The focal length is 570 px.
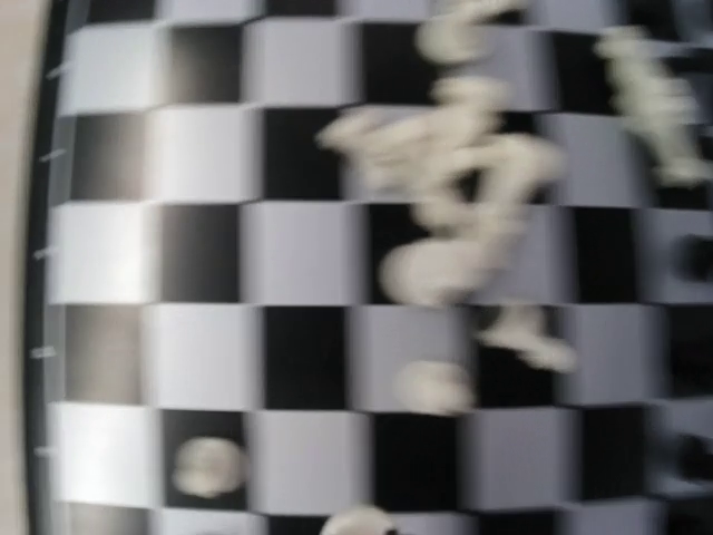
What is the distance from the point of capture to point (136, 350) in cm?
16.5

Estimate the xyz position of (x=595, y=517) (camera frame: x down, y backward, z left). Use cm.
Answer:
(7.9, -16.3, -7.7)

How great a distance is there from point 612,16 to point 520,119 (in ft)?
0.189

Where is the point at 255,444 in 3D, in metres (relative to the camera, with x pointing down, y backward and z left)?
(0.052, -0.163, 0.028)

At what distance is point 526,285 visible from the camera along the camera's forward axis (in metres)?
0.170

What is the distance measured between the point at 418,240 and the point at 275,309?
0.048 meters

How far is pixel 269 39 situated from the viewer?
7.01 inches

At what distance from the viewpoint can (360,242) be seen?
171 millimetres

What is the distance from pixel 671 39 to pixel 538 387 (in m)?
0.135

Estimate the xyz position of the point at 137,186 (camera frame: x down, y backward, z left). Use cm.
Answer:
(-2.5, -17.1, 6.7)

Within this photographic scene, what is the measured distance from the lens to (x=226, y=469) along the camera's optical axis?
6.36 inches

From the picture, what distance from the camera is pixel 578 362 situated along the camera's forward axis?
0.551 ft

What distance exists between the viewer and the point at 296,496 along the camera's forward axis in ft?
0.531

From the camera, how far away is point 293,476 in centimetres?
16.2

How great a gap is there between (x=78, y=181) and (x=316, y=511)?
4.99 inches

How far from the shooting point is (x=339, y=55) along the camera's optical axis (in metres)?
0.178

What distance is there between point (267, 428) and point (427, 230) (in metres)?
0.076

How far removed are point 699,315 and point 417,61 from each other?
0.412 ft
